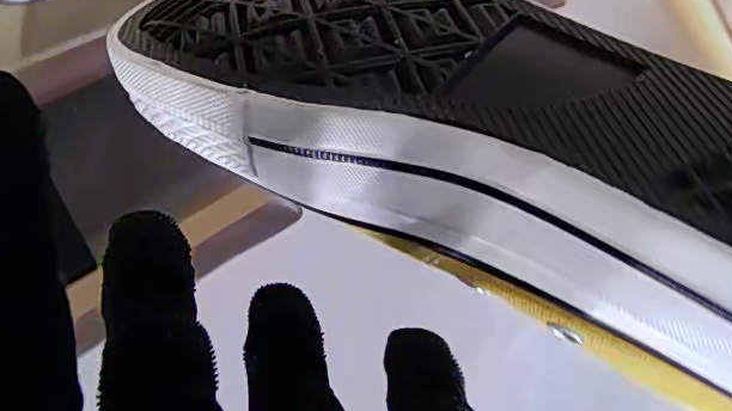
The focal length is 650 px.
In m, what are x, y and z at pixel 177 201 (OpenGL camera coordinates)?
(-0.158, 0.004, -0.536)

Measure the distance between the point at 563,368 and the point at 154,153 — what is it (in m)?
0.454

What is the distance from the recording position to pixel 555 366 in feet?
2.270

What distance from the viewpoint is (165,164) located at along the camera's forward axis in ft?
1.755

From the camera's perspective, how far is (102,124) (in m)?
0.515

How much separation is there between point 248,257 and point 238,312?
45 millimetres

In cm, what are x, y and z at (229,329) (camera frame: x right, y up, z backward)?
(-11.2, -10.0, -52.9)

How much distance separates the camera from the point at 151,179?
528 mm

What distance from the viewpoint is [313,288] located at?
571mm

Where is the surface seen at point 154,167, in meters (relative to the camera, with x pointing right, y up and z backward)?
(-0.177, 0.031, -0.530)

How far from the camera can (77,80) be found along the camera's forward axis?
506 millimetres

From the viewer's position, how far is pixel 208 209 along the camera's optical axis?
21.24 inches

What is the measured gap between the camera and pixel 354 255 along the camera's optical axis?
1.954 feet

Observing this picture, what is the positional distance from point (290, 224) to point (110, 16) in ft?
0.752

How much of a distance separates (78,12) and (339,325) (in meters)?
0.332

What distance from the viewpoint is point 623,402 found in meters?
0.734
